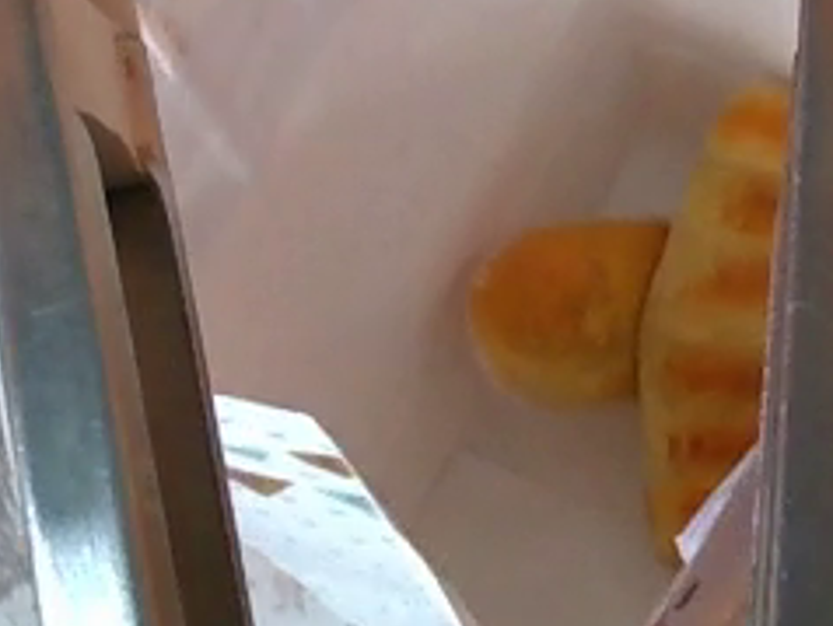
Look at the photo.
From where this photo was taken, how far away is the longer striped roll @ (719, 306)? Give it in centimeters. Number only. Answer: 38.7
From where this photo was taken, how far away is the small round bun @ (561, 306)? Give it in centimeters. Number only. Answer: 40.9
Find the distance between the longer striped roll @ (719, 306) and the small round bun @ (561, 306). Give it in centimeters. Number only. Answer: 4.9
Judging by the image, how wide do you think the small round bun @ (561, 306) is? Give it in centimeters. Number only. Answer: 5.2
